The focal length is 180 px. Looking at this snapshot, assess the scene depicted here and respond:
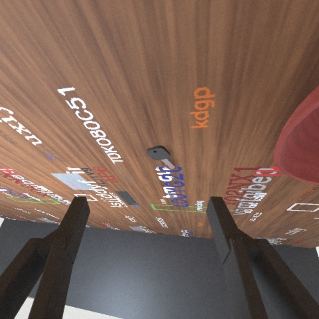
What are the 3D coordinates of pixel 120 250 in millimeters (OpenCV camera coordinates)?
(-139, 321, 631)

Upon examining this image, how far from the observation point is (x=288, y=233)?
42.9cm

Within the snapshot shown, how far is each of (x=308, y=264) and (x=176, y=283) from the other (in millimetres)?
370

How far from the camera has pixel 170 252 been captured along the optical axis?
60.4 cm

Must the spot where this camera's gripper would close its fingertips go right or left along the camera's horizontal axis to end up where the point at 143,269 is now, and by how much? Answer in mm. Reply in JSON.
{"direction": "left", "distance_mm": 46}

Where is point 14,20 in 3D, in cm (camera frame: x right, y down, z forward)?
(-7.9, -7.5, 9.3)

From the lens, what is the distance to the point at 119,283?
0.580 metres

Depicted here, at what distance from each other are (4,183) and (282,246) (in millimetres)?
734

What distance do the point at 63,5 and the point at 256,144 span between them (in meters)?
0.167

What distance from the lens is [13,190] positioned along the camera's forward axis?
372mm

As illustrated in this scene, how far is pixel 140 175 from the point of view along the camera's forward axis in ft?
0.810

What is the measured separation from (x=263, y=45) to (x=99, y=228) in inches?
28.74

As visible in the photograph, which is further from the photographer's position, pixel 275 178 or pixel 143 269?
pixel 143 269

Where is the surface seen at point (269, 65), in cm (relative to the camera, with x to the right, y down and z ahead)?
(6.1, -5.3, 10.6)

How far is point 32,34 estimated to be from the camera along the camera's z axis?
0.099m

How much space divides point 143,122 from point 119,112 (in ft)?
0.069

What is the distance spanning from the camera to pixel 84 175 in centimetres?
26.4

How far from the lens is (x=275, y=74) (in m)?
0.111

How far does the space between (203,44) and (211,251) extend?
616mm

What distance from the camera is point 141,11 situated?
88mm

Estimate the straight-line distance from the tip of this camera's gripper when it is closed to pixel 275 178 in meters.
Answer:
0.162
